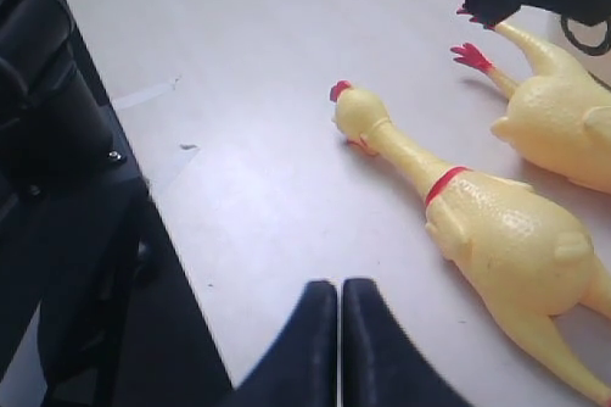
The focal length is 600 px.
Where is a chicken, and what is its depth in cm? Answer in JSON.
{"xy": [526, 254], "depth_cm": 39.2}
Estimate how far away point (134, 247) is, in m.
0.544
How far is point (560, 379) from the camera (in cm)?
40.3
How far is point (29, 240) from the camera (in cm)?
50.2
